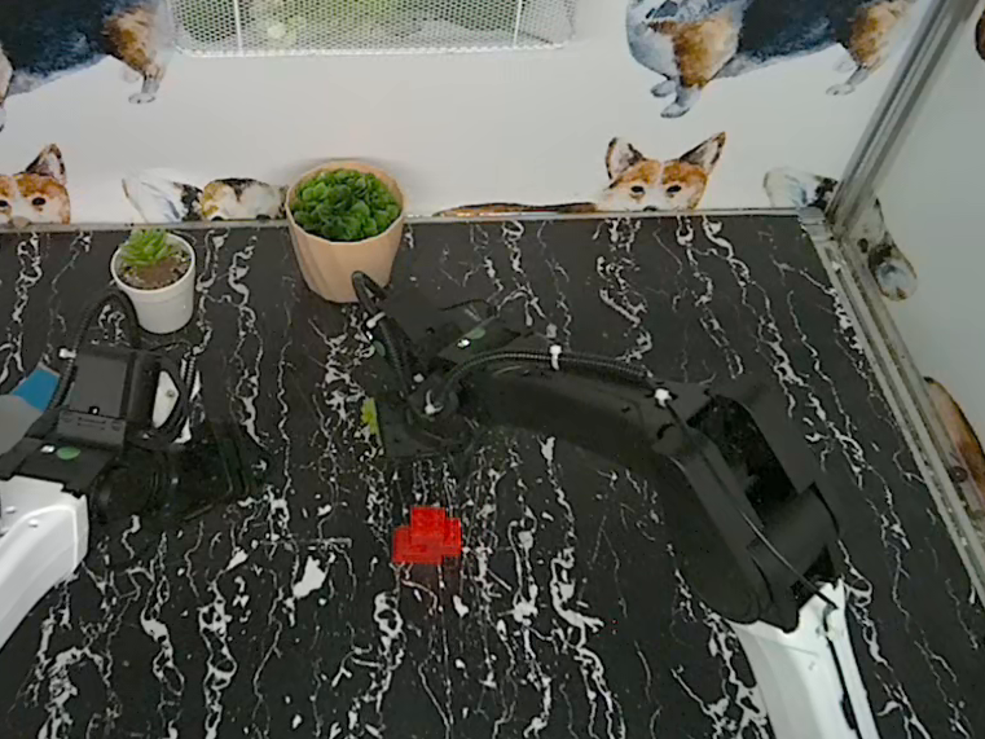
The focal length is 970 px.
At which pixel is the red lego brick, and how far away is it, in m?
(431, 536), 0.912 m
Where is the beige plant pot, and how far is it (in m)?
(344, 216), 1.092 m
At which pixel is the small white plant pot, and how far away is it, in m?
(158, 267), 1.092 m
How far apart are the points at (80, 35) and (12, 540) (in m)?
0.689
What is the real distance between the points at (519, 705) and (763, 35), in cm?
77.0
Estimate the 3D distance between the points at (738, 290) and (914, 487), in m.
0.292
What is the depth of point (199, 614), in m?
0.915
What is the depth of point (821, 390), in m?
1.076
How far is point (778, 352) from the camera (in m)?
1.115
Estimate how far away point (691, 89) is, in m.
1.155
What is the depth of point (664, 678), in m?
0.872
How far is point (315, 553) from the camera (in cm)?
95.2
